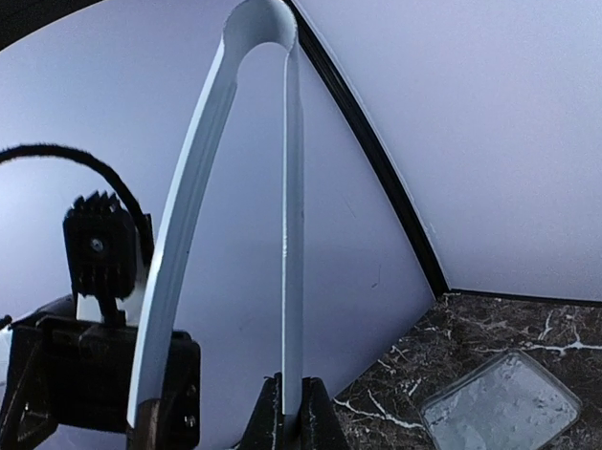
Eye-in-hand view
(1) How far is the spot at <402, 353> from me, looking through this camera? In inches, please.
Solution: Its depth is about 23.2 in.
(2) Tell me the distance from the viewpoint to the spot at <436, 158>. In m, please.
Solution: Around 0.577 m.
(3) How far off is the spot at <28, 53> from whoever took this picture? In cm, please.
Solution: Somewhere near 42.3 cm.
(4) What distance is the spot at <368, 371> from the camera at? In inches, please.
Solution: 23.3 in or so.
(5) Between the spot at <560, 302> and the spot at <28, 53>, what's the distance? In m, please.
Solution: Around 1.089 m, point to point.
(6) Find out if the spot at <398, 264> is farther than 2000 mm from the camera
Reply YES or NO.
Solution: NO
